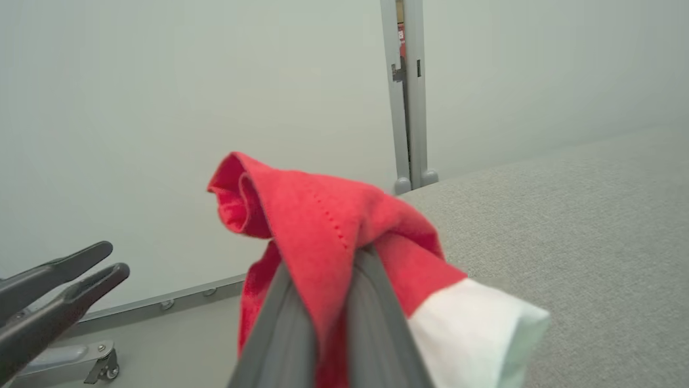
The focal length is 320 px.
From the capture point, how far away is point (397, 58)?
0.67m

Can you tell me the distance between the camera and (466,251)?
1.170ft

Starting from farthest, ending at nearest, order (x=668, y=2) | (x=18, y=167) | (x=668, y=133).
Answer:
(x=668, y=2) → (x=18, y=167) → (x=668, y=133)

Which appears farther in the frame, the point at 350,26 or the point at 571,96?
the point at 571,96

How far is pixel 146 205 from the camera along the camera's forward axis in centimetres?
66.8

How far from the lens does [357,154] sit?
28.85 inches

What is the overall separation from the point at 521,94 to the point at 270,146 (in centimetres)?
58.5

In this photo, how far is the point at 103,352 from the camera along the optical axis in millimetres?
654

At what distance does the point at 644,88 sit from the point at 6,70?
138.9cm

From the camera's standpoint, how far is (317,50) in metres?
0.62

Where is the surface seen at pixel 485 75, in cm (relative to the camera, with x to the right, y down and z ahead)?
(31.0, -26.2, 71.7)

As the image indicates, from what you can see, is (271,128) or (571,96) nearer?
(271,128)

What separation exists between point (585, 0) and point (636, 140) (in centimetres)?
40.0

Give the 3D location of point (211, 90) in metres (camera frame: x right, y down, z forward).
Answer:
(-0.259, -0.202, 0.600)

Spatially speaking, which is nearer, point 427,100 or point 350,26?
point 350,26

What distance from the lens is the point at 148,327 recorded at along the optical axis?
0.80 metres

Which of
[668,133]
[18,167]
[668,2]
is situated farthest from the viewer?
[668,2]

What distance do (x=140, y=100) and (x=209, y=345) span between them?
549mm

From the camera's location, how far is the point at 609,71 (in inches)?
30.68

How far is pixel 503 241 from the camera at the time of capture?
1.160 feet

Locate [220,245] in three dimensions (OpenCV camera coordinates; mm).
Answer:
(-295, 121, 751)

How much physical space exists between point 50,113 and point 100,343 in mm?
493

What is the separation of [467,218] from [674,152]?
0.978 ft
